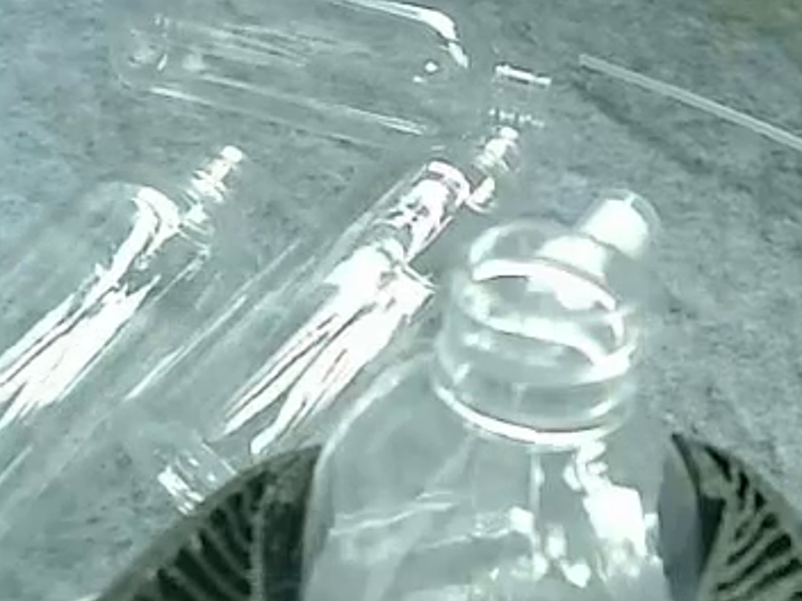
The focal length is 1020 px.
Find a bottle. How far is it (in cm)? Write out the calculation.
Location: (504, 524)
Endpoints: (311, 507), (691, 507)
Apparent span = 691 - 311 = 380 px
Real span ~ 4.1 cm
Distance = focal length * real span / apparent span = 1020 * 4.1 / 380 = 11.0 cm
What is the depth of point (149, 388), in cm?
22.6
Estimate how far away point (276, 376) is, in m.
0.231
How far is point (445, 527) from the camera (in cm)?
10.3
